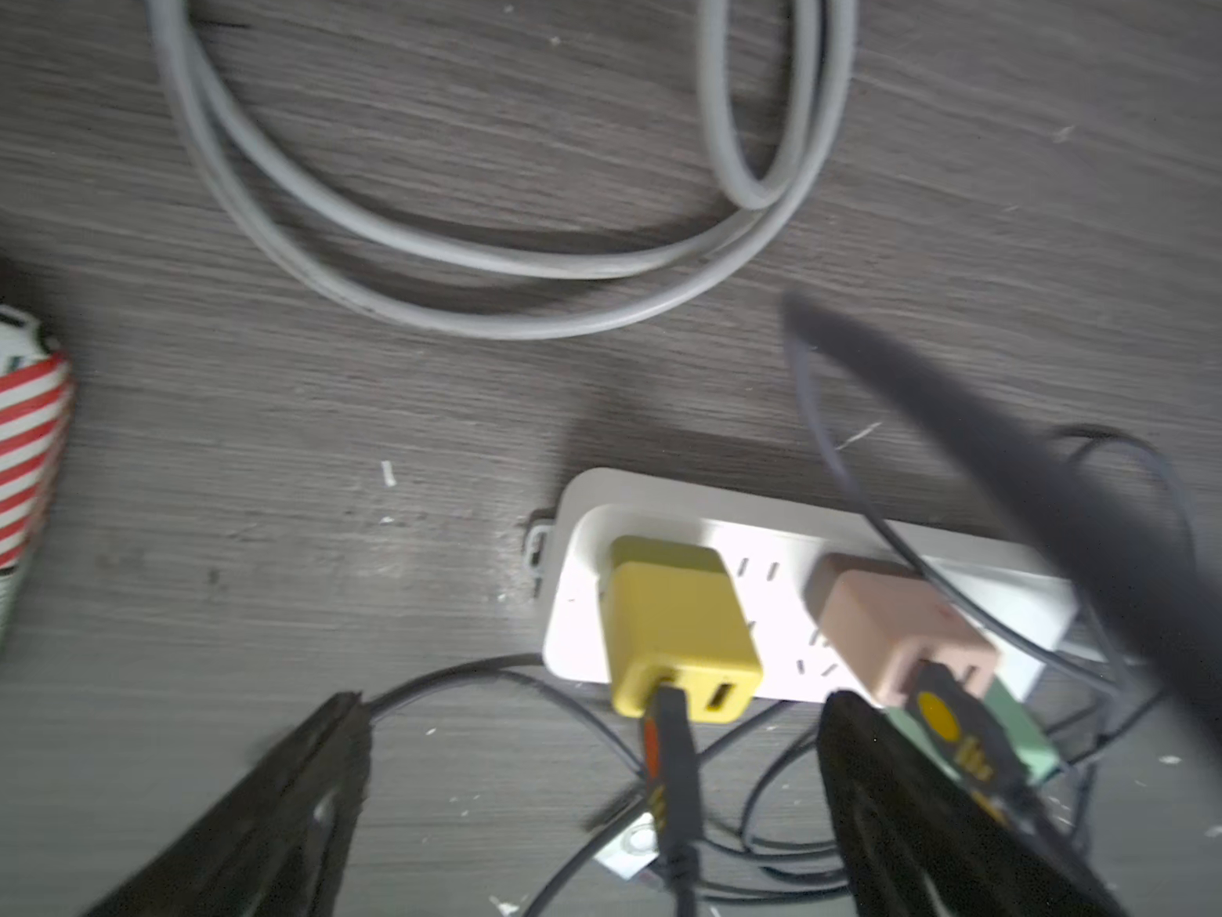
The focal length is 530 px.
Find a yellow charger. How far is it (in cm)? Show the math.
Location: (677, 637)
Edges: (602, 624), (750, 635)
Apparent size = sqrt((750 - 602)**2 + (635 - 624)**2) = 148 px
Actual size ~ 4.3 cm
Depth = focal length * actual size / apparent size = 530 * 4.3 / 148 = 15.4 cm
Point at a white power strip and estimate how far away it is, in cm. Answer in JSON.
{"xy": [771, 536], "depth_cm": 18.6}
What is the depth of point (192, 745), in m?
0.210
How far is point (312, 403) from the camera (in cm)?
17.4
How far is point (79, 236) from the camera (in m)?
0.149
